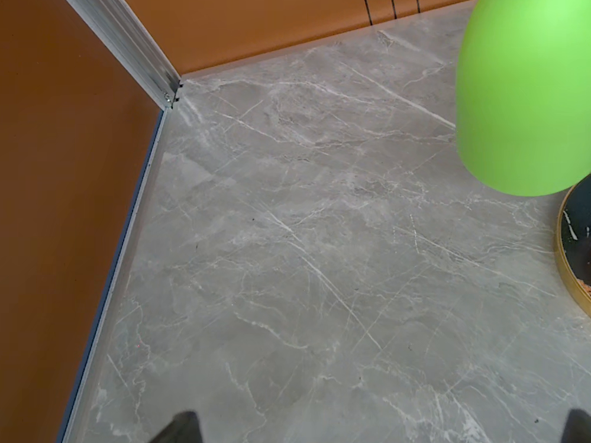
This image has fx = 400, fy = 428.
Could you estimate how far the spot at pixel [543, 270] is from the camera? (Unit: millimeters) Around 299 mm.
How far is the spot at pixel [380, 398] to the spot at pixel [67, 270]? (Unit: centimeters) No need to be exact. My estimate is 37 cm.
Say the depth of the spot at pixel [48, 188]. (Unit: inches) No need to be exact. That's 20 in.
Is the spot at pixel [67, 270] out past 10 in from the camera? yes
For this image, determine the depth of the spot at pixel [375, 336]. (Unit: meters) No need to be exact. Maybe 0.34 m.
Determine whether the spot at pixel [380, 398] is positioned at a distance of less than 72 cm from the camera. yes
